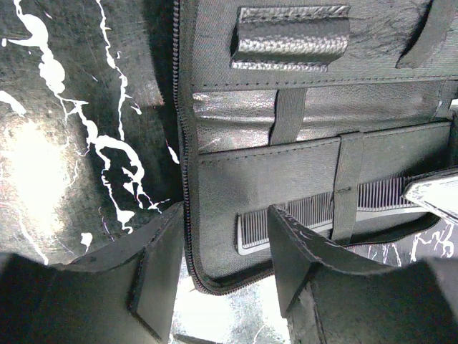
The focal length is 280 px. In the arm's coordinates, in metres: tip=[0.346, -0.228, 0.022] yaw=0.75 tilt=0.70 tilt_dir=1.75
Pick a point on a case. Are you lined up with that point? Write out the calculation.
Case: pixel (214, 179)
Spot straight below the gripper: (223, 207)
Error right in the image ≈ -0.006 m
Error up in the image ≈ 0.017 m
Image right, in the arm's axes = (cos(yaw), sin(yaw)) = (cos(0.75), sin(0.75)) = (0.732, 0.682)
Image up, in the arm's axes = (-sin(yaw), cos(yaw)) = (-0.682, 0.732)
Move = error right × image right + error up × image up = -0.006 × (0.732, 0.682) + 0.017 × (-0.682, 0.732) = (-0.016, 0.008) m
New position = tip + move = (0.346, -0.228) + (-0.016, 0.008) = (0.330, -0.220) m
Length of the move = √((-0.016)² + 0.008²) = 0.018 m
Lined up (within 0.02 m)? 0.018 < 0.02, so yes
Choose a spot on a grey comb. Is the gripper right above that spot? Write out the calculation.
Grey comb: pixel (307, 214)
Spot straight below the gripper: (223, 207)
Error right in the image ≈ 0.059 m
Error up in the image ≈ -0.015 m
Image right, in the arm's axes = (cos(yaw), sin(yaw)) = (cos(0.75), sin(0.75)) = (0.732, 0.682)
Image up, in the arm's axes = (-sin(yaw), cos(yaw)) = (-0.682, 0.732)
Move = error right × image right + error up × image up = 0.059 × (0.732, 0.682) + (-0.015) × (-0.682, 0.732) = (0.053, 0.029) m
New position = tip + move = (0.346, -0.228) + (0.053, 0.029) = (0.399, -0.199) m
Length of the move = √(0.053² + 0.029²) = 0.060 m
Lined up (within 0.02 m)? 0.060 ≥ 0.02, so no
